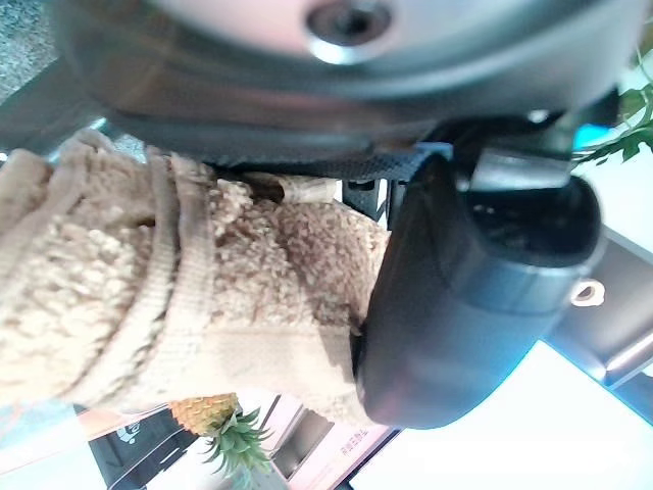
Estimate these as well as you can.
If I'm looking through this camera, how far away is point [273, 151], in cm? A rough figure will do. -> about 7 centimeters
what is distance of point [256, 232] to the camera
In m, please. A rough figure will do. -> about 0.08 meters
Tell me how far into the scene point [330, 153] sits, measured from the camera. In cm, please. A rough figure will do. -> about 7 centimeters
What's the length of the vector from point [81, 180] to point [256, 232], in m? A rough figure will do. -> about 0.04 meters
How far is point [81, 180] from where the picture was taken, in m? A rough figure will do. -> about 0.08 meters
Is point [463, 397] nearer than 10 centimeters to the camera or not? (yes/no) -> yes
